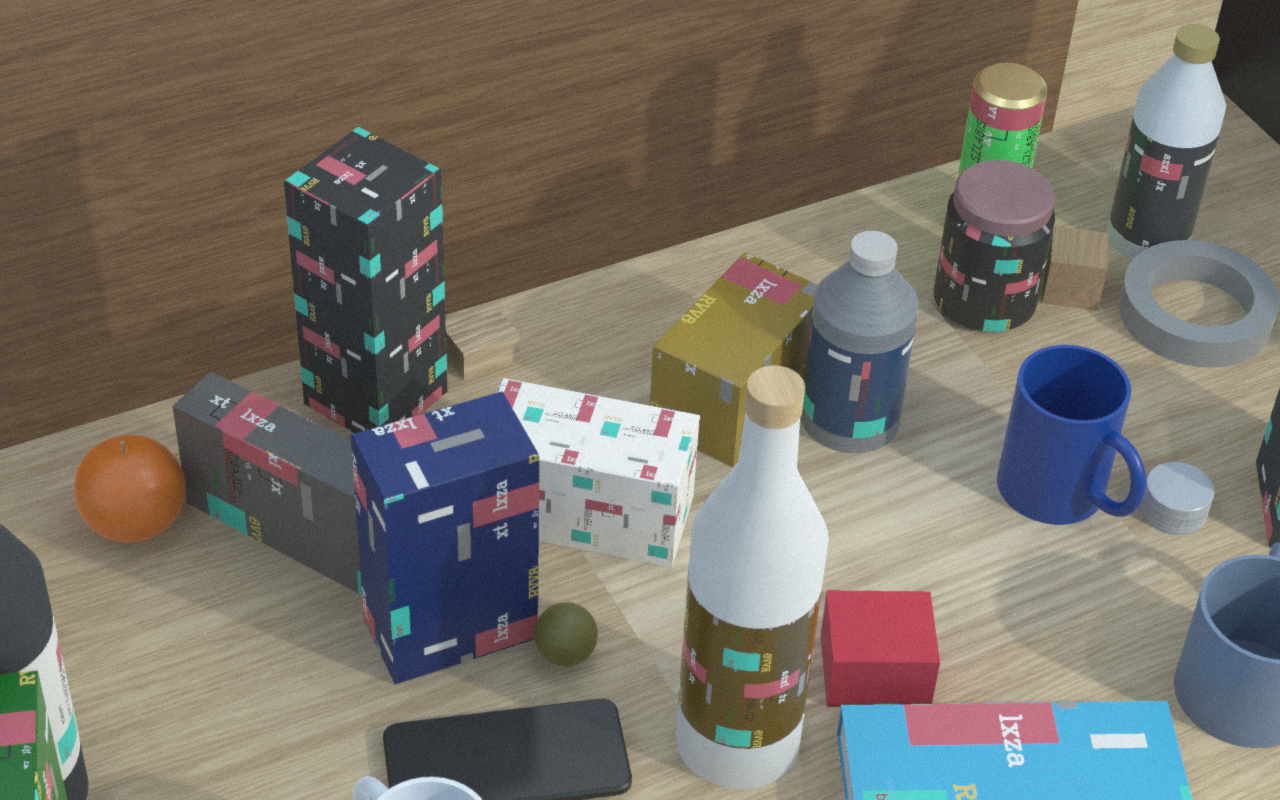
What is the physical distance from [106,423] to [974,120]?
2.141ft

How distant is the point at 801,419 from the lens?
162.5 centimetres

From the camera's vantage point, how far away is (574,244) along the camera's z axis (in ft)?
6.587

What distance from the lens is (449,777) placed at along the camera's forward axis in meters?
1.392

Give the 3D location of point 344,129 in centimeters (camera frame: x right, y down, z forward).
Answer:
(-22.8, -20.8, 180.7)

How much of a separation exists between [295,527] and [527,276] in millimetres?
560

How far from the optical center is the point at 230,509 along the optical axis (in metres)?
1.524

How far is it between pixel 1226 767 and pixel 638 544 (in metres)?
0.391

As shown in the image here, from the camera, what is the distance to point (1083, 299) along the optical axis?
5.622 feet

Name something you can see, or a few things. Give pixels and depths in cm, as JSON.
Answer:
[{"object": "box", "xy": [609, 471], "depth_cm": 147.7}, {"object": "cube", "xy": [1076, 268], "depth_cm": 169.5}]

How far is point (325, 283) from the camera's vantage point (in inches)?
59.73

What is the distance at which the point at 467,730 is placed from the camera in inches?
55.80

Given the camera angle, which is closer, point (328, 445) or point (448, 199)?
point (328, 445)

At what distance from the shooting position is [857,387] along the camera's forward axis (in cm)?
156.2

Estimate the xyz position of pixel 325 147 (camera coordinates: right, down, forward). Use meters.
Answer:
(-0.243, -0.195, 1.810)

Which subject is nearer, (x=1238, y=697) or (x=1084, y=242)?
(x=1238, y=697)

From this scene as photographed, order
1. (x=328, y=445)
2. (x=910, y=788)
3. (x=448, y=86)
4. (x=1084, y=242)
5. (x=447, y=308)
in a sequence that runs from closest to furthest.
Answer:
(x=910, y=788), (x=328, y=445), (x=1084, y=242), (x=448, y=86), (x=447, y=308)

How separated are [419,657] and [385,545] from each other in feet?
0.359
